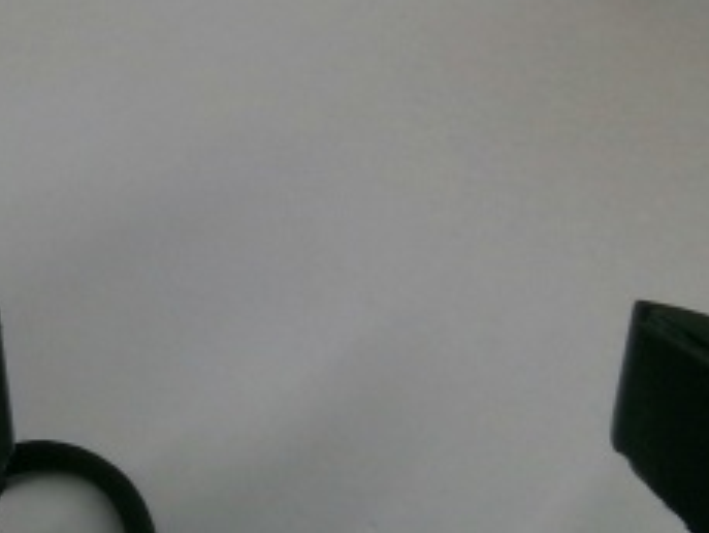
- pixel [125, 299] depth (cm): 15.2
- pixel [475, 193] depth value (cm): 20.1
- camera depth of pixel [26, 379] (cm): 13.4
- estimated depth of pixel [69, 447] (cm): 12.4
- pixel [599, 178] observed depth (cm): 21.6
